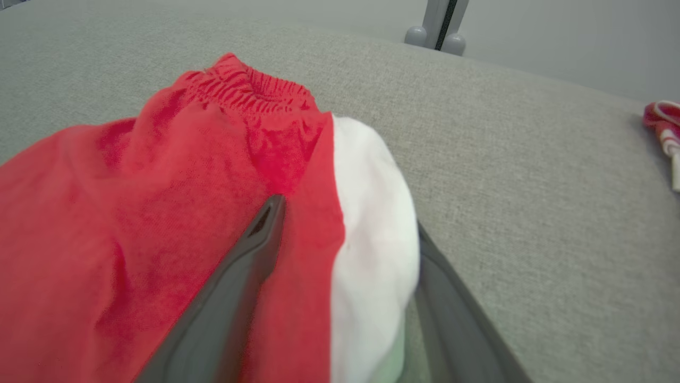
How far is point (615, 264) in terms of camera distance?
0.12 meters

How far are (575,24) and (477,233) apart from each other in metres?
0.47

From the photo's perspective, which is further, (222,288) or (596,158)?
(596,158)

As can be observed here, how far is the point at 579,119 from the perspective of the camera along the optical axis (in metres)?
0.19

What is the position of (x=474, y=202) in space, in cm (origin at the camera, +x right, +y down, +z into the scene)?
(7.4, 0.8, 14.1)

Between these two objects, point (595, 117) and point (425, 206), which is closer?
point (425, 206)

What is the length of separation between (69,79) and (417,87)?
0.29m

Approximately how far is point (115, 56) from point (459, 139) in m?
0.29

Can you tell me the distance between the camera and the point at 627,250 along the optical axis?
0.13 meters

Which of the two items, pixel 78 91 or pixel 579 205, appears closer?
pixel 579 205

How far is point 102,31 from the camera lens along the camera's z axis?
0.840 feet

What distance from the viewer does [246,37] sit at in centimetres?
24.5

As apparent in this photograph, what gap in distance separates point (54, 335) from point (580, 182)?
26.1 centimetres

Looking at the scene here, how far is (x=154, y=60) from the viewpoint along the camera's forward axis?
218 mm

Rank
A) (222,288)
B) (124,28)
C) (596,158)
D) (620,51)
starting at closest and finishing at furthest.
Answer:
(222,288), (596,158), (124,28), (620,51)

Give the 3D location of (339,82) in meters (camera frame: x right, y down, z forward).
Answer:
(0.000, -0.081, 0.200)

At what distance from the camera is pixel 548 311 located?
0.367ft

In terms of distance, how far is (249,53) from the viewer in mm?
224

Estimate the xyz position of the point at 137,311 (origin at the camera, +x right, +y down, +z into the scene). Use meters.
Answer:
(-0.075, 0.046, 0.093)

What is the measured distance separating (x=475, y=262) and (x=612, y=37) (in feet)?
1.65

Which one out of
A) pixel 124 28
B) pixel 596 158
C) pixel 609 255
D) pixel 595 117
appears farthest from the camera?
pixel 124 28

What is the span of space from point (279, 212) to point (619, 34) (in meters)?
0.57

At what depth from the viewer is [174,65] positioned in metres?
0.21
